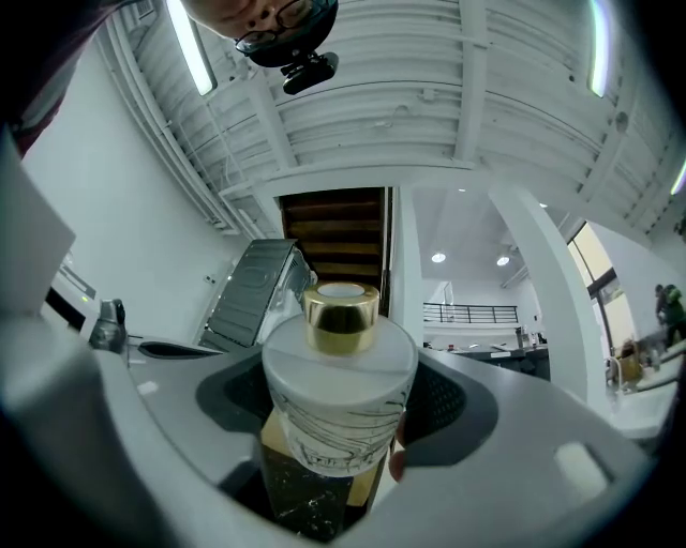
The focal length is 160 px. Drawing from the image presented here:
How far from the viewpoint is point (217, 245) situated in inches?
88.25

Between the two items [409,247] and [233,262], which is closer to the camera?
[409,247]

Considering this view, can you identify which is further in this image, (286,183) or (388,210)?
(388,210)

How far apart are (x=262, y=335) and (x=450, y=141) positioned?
2095 mm

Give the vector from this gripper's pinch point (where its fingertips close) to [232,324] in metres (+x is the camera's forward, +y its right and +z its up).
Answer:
(0.795, -0.716, -0.306)

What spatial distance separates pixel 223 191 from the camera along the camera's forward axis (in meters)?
1.578

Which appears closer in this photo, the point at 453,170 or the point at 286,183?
the point at 453,170

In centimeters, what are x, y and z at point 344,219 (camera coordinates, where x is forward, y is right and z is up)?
(182.5, 1.0, 57.4)

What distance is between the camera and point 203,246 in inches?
79.17

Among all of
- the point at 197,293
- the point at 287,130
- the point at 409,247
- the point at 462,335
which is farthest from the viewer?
the point at 462,335

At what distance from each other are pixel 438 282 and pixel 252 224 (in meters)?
6.311

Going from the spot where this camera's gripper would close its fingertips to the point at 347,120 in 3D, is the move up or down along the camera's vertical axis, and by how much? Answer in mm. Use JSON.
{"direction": "up", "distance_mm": 1336}

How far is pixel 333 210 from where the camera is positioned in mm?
1737

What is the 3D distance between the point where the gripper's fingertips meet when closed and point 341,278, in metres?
2.003

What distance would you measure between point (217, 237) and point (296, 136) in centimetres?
201.4

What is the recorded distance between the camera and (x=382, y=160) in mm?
1155

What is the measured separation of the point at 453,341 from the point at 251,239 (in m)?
6.114

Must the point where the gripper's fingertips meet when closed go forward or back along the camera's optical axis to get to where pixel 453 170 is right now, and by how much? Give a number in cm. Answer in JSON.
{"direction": "forward", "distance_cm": 95.0}

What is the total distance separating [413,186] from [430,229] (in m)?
3.797

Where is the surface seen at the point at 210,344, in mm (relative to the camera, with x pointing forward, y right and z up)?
(843, -883, -496)

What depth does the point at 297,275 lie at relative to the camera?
4.141 feet

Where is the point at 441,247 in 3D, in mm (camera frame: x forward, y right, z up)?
(4945, 3258, 732)

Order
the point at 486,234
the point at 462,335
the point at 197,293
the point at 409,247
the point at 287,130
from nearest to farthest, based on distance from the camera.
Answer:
1. the point at 409,247
2. the point at 287,130
3. the point at 197,293
4. the point at 486,234
5. the point at 462,335

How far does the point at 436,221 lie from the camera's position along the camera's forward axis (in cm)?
419.0

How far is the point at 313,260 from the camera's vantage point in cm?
212.7

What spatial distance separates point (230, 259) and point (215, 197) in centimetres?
111.0

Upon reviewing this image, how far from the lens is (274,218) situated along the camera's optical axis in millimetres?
1946
